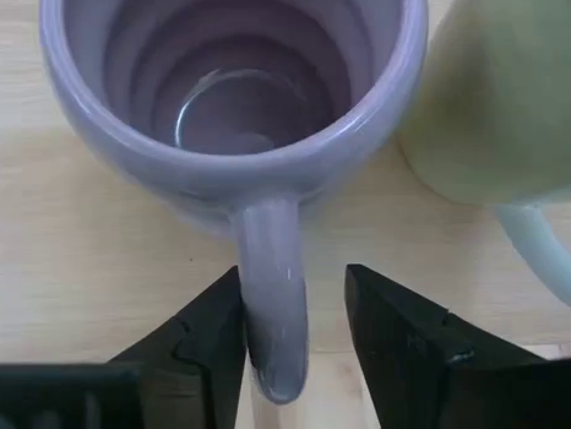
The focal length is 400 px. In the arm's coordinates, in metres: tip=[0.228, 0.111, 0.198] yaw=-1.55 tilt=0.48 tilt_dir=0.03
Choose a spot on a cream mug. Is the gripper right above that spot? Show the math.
Cream mug: at (525, 130)
Spot straight below the gripper: (296, 278)
Offset right in the picture: about 0.060 m
Offset up in the picture: about 0.039 m
Picture right, in the arm's axes = (cos(yaw), sin(yaw)) = (cos(-1.55), sin(-1.55)) = (0.021, -1.000)
Picture up, in the arm's axes = (-sin(yaw), cos(yaw)) = (1.000, 0.021)
Move = offset right * picture right + offset up * picture up = 0.060 * (0.021, -1.000) + 0.039 * (1.000, 0.021) = (0.040, -0.059) m
Goal = tip + move = (0.228, 0.111) + (0.040, -0.059) = (0.268, 0.052) m
Distance to move = sqrt(0.040^2 + (-0.059)^2) = 0.071 m
Lined up (within 0.02 m)? 0.071 >= 0.02, so no
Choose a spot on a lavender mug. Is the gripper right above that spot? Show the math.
Lavender mug: at (237, 87)
Spot straight below the gripper: (296, 278)
Offset right in the picture: about -0.019 m
Offset up in the picture: about 0.076 m
Picture right, in the arm's axes = (cos(yaw), sin(yaw)) = (cos(-1.55), sin(-1.55)) = (0.021, -1.000)
Picture up, in the arm's axes = (-sin(yaw), cos(yaw)) = (1.000, 0.021)
Move = offset right * picture right + offset up * picture up = -0.019 * (0.021, -1.000) + 0.076 * (1.000, 0.021) = (0.076, 0.021) m
Goal = tip + move = (0.228, 0.111) + (0.076, 0.021) = (0.304, 0.132) m
Distance to move = sqrt(0.076^2 + 0.021^2) = 0.079 m
Lined up (within 0.02 m)? 0.079 >= 0.02, so no
